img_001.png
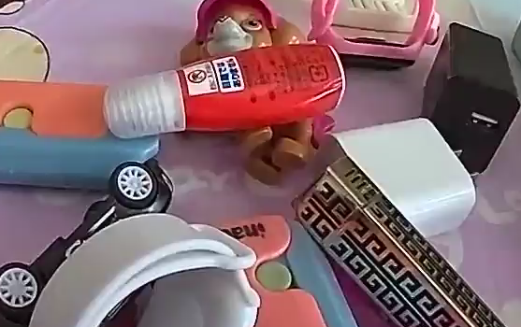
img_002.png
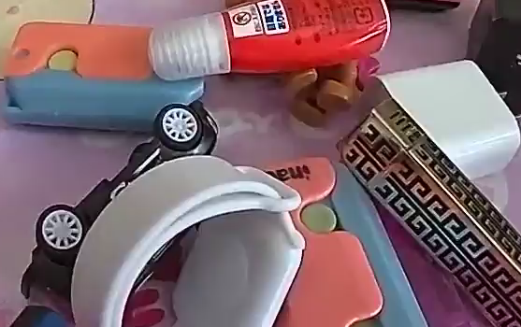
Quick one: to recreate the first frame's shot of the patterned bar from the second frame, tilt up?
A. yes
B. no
A
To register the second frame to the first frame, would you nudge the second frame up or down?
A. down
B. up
A
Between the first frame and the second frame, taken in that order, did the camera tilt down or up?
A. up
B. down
B
